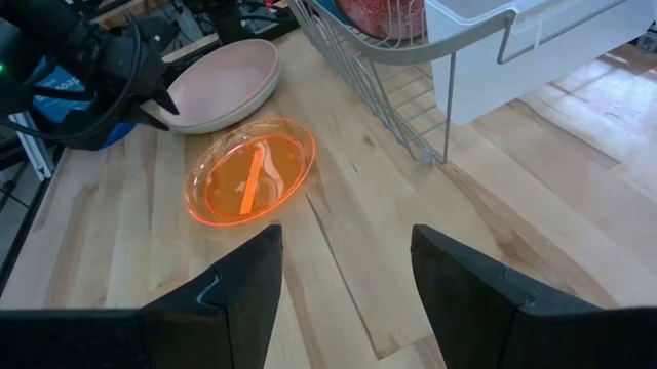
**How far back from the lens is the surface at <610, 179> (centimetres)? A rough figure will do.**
Looks like 25 cm.

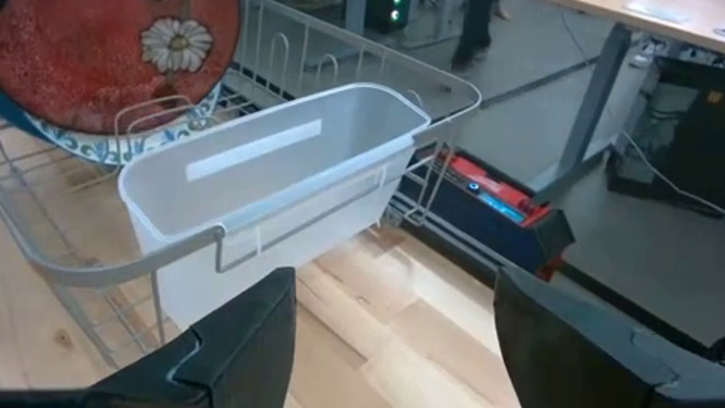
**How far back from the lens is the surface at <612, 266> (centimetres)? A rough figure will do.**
Looks like 168 cm.

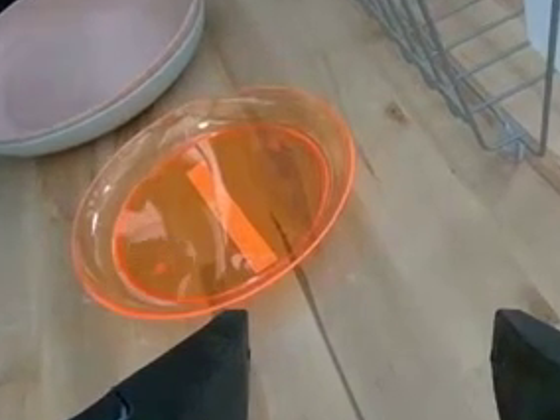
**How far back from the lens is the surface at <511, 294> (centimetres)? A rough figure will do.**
Looks like 25 cm.

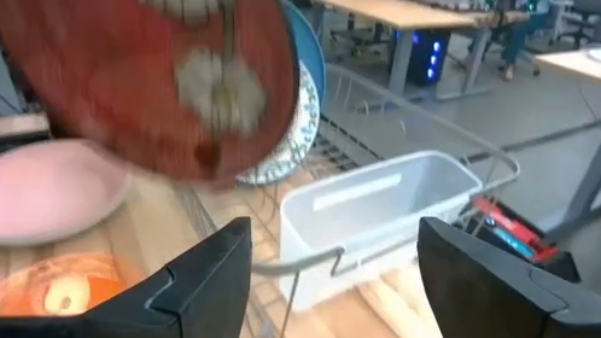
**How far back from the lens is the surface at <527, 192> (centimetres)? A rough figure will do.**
Looks like 210 cm.

